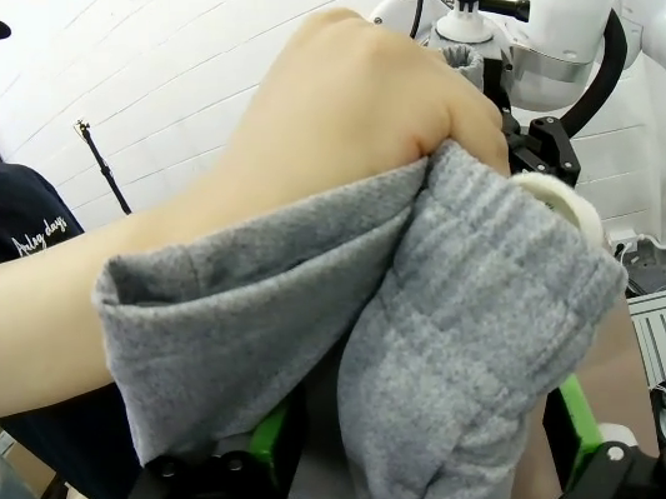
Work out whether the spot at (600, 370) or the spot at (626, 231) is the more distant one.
The spot at (626, 231)
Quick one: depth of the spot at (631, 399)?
42.3 cm
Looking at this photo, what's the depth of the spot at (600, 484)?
7.2 cm
